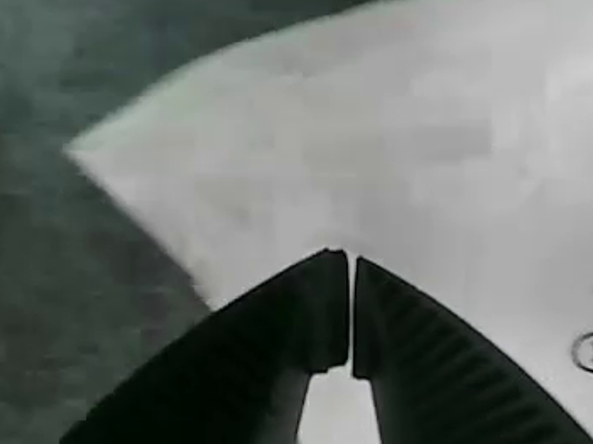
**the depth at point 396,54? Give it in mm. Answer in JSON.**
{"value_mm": 146}

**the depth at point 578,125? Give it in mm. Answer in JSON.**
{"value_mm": 140}

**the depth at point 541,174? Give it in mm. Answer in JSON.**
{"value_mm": 146}

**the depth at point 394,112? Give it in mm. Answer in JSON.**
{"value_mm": 146}

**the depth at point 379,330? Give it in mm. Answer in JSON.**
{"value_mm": 116}

